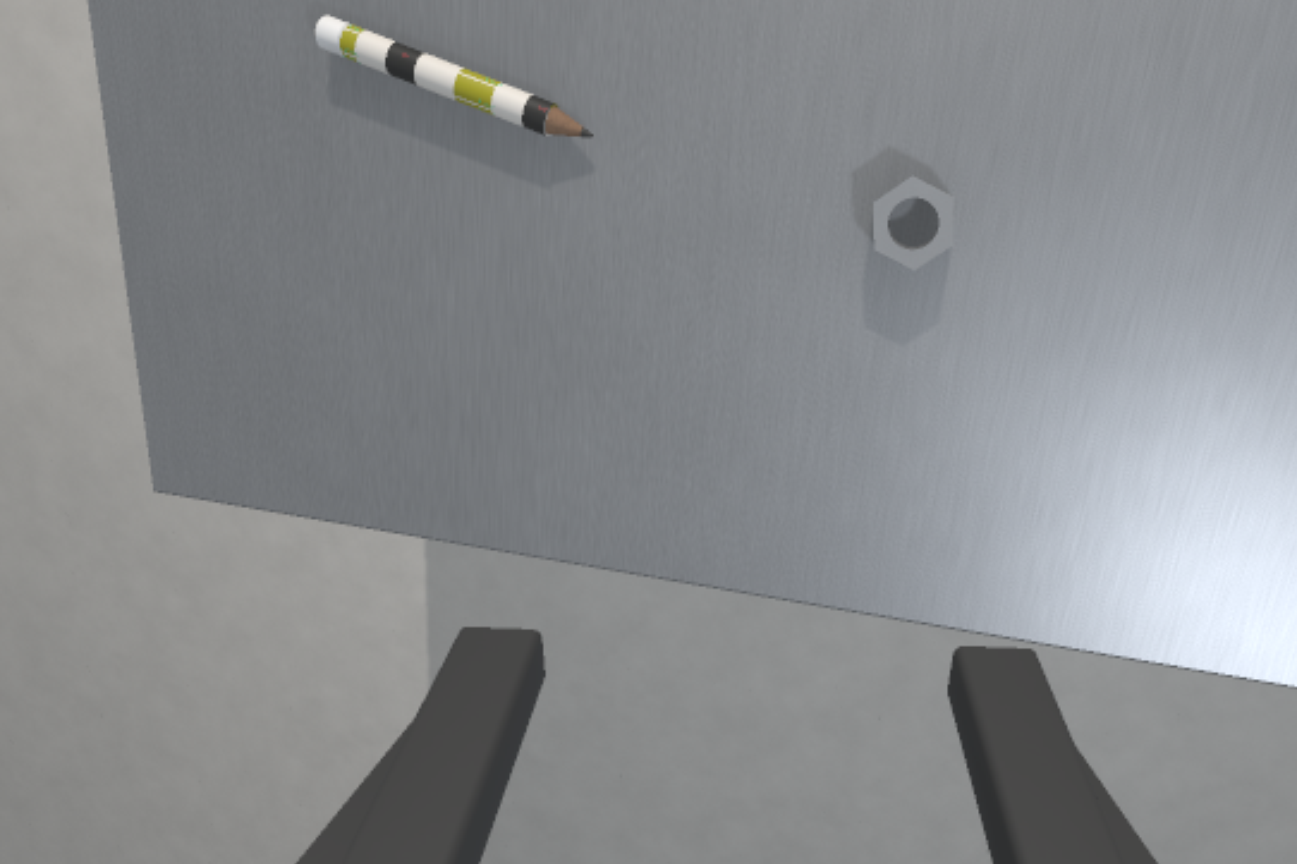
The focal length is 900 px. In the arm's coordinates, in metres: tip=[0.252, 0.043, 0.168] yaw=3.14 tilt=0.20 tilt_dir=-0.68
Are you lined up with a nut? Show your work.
Nut: pixel (920, 252)
Where the gripper would land: (858, 347)
Offset right in the image ≈ 0.018 m
Offset up in the image ≈ 0.035 m
Image right, in the arm's axes = (cos(yaw), sin(yaw)) = (cos(3.14), sin(3.14)) = (-1.000, 0.002)
Image up, in the arm's axes = (-sin(yaw), cos(yaw)) = (-0.002, -1.000)
Move = offset right · image right + offset up · image up = 0.018 · (-1.000, 0.002) + 0.035 · (-0.002, -1.000) = (-0.018, -0.035) m
Target = tip + move = (0.252, 0.043) + (-0.018, -0.035) = (0.234, 0.008) m
Length of the move = √((-0.018)² + (-0.035)²) = 0.039 m
Lined up (within 0.02 m)? 0.039 ≥ 0.02, so no
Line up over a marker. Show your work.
Marker: pixel (446, 77)
Where the gripper would land: (858, 347)
Offset right in the image ≈ -0.145 m
Offset up in the image ≈ 0.085 m
Image right, in the arm's axes = (cos(yaw), sin(yaw)) = (cos(3.14), sin(3.14)) = (-1.000, 0.002)
Image up, in the arm's axes = (-sin(yaw), cos(yaw)) = (-0.002, -1.000)
Move = offset right · image right + offset up · image up = -0.145 · (-1.000, 0.002) + 0.085 · (-0.002, -1.000) = (0.145, -0.085) m
Target = tip + move = (0.252, 0.043) + (0.145, -0.085) = (0.397, -0.042) m
Length of the move = √(0.145² + (-0.085)²) = 0.168 m
Lined up to begin with (within 0.02 m)? 0.168 ≥ 0.02, so no
